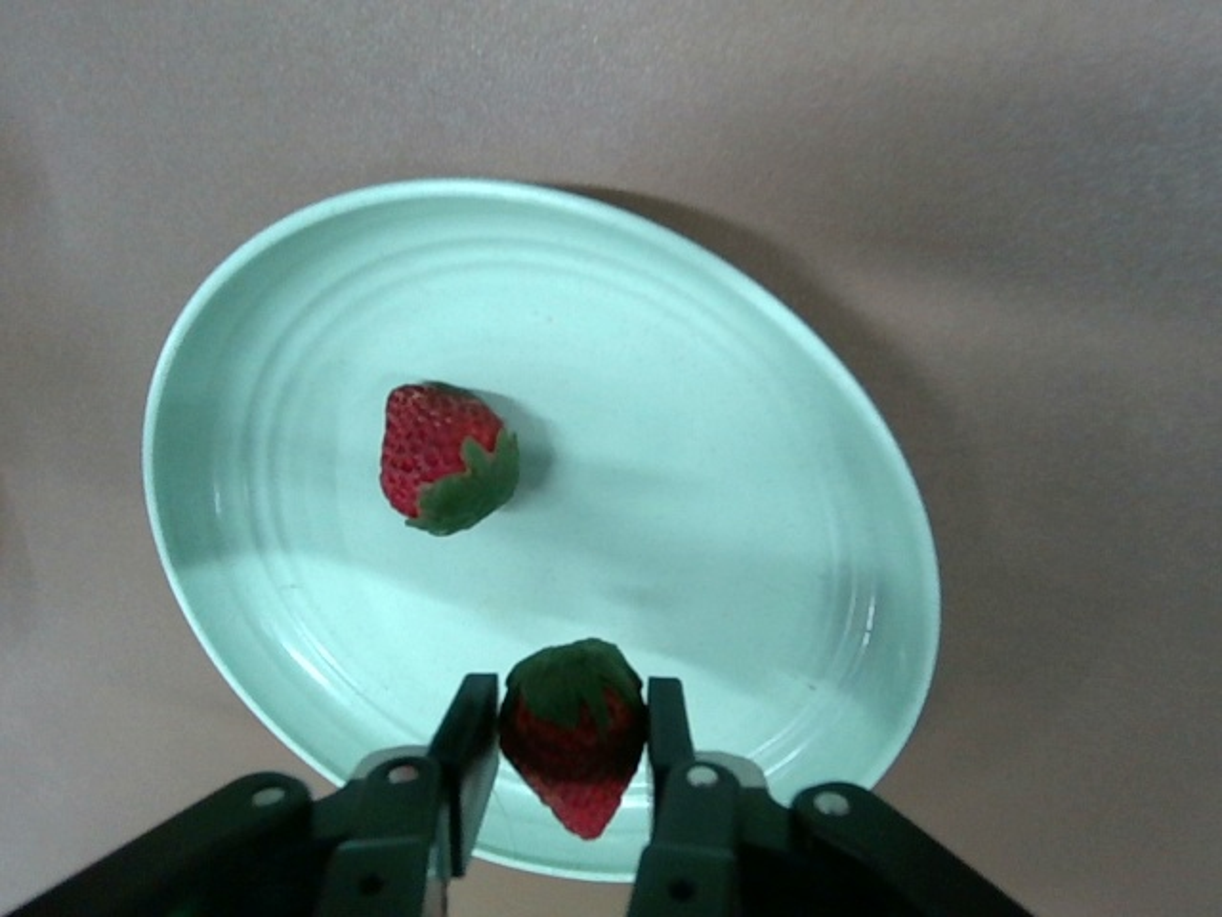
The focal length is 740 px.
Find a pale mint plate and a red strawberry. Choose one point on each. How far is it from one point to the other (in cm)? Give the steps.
Pale mint plate: pixel (715, 514), depth ≈ 18.1 cm
Red strawberry: pixel (447, 449), depth ≈ 16.2 cm
Gap across the image ≈ 6.3 cm
Depth gap = 18.1 - 16.2 = 1.9 cm
Total distance = √(gap across the image² + depth gap²) = √(6.3² + 1.9²) = 6.6 cm
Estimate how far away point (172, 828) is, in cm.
10.1
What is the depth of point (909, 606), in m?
0.160
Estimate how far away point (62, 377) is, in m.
0.217
